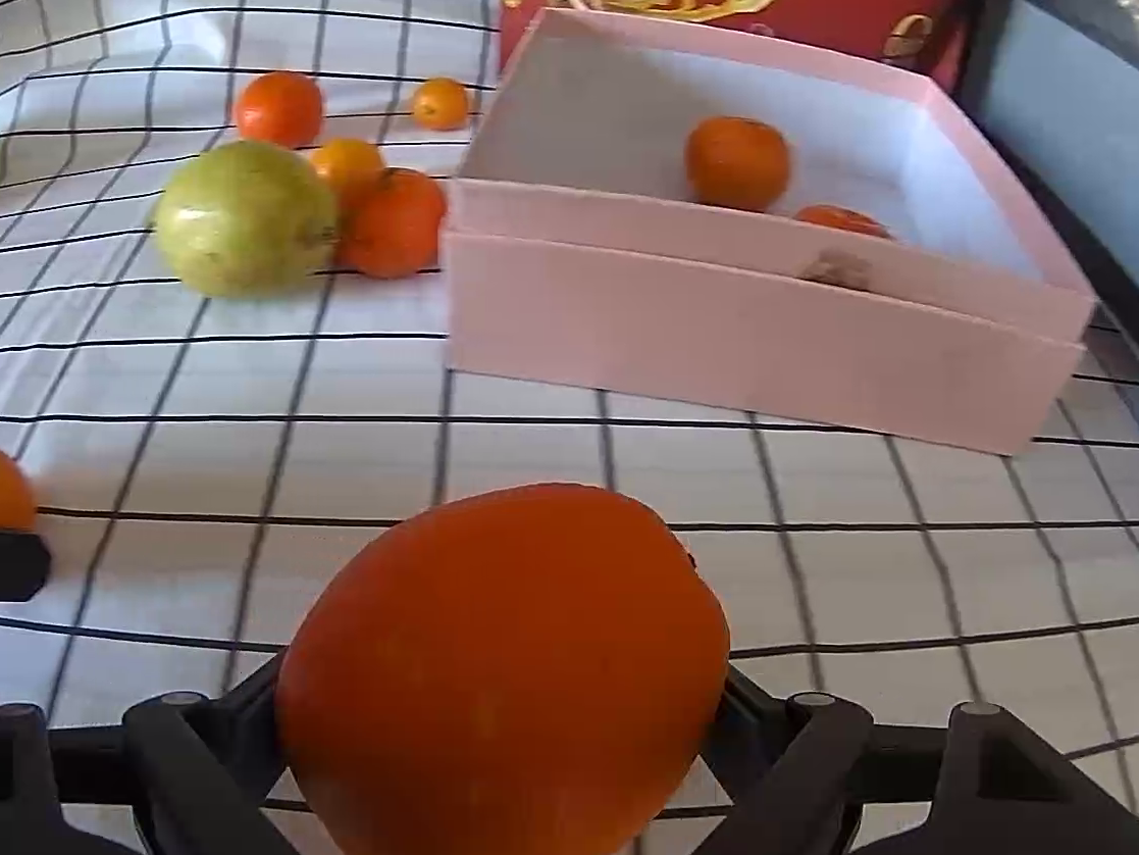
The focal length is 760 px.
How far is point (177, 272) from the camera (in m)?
0.249
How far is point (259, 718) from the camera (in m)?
0.103
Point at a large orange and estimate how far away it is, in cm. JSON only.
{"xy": [506, 683], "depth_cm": 9.9}
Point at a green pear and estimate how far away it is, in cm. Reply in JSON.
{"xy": [245, 217], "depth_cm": 22.6}
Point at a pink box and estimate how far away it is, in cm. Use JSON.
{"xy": [585, 263], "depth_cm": 20.3}
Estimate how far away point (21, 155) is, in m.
0.365
